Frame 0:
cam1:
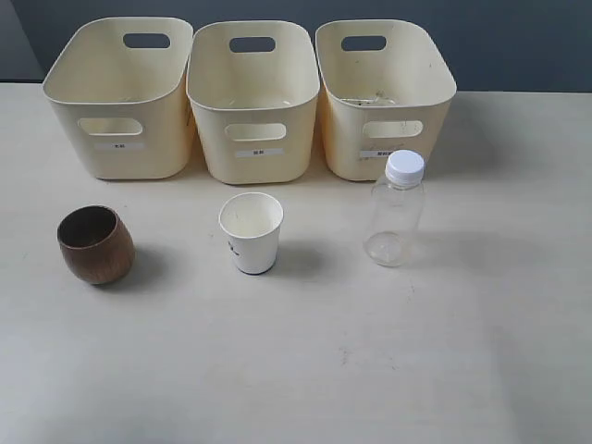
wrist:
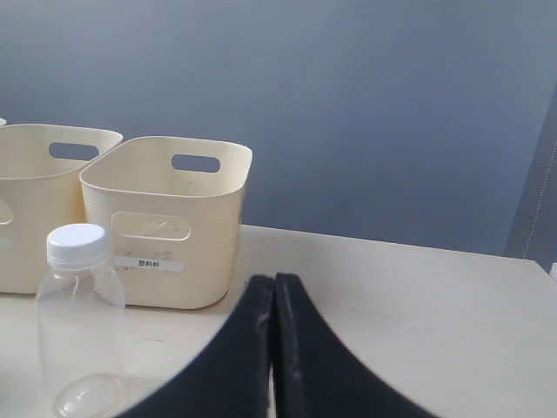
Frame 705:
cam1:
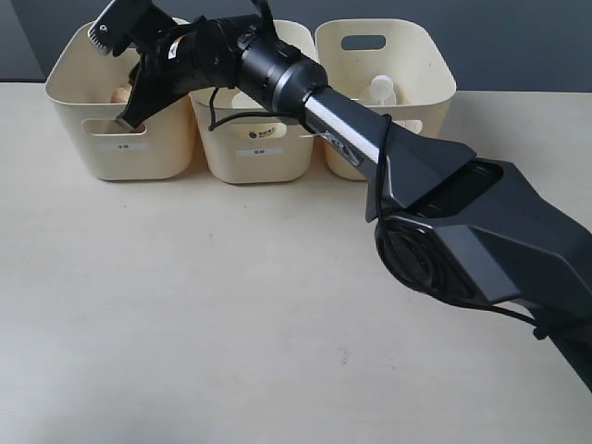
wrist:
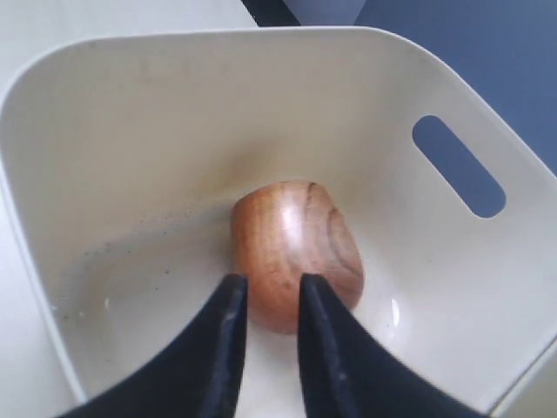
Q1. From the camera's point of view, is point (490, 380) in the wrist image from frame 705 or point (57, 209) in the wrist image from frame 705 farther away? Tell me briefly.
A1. Point (490, 380) in the wrist image from frame 705.

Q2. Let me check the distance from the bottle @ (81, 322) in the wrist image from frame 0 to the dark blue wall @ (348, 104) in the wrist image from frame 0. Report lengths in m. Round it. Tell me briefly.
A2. Approximately 0.69 m.

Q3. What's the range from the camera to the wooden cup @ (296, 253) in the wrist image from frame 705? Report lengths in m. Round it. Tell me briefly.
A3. The wooden cup @ (296, 253) in the wrist image from frame 705 sits about 0.26 m away.

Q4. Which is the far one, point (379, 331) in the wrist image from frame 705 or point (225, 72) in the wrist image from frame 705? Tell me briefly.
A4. It would be point (379, 331) in the wrist image from frame 705.

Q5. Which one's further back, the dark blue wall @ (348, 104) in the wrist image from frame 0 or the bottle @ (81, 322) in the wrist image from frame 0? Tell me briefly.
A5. That would be the dark blue wall.

